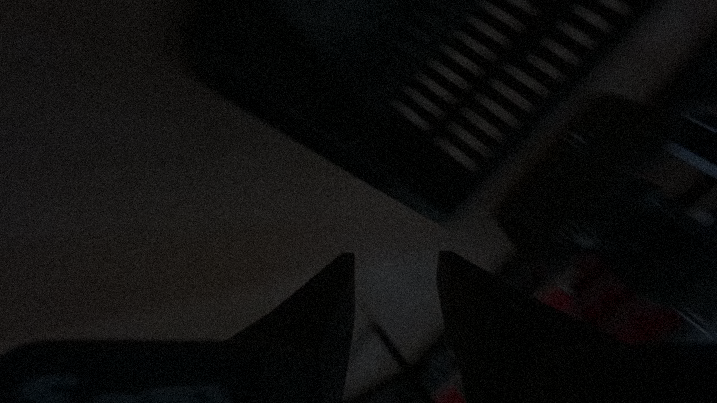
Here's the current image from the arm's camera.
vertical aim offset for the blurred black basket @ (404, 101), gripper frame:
Up: 4.3 cm
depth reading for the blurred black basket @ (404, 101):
14.6 cm
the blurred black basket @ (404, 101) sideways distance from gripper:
Right: 0.7 cm
